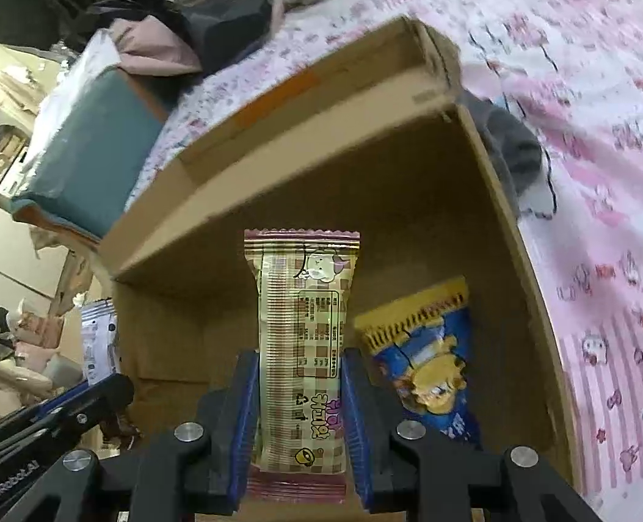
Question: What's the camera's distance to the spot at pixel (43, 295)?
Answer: 207.7 centimeters, roughly.

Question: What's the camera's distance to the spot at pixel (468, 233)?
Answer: 23.7 centimeters, roughly.

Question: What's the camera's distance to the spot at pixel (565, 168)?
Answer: 23.3 centimeters, roughly.

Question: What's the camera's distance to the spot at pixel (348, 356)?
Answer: 11.4 centimeters, roughly.

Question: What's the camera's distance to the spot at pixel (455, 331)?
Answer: 20.3 centimeters, roughly.

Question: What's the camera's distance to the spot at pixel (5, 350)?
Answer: 162.0 centimeters, roughly.

